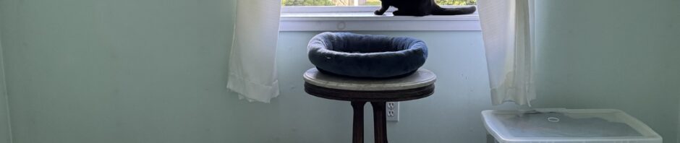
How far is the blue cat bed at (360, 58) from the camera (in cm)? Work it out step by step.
Endpoints: (307, 51), (426, 60)
True size ≈ 31.0 cm
Apparent size = √((426 − 307)² + (60 − 51)²) = 119 px
Focal length ≈ 620 px
Depth = focal length × true size ÷ apparent size = 620 × 31.0 ÷ 119 = 161.5 cm
